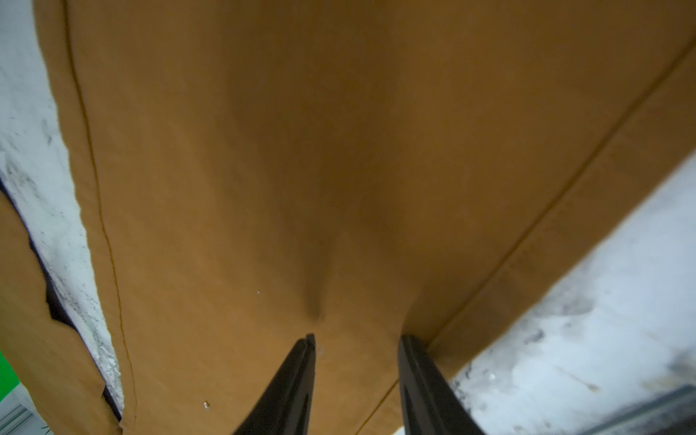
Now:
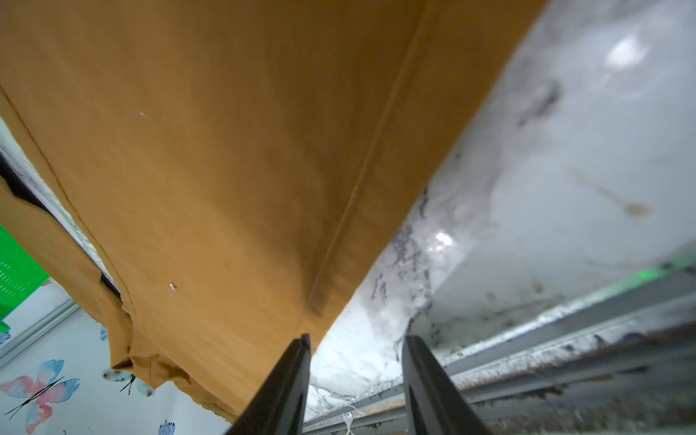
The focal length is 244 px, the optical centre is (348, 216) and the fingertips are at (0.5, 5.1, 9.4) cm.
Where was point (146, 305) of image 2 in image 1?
[155, 420]
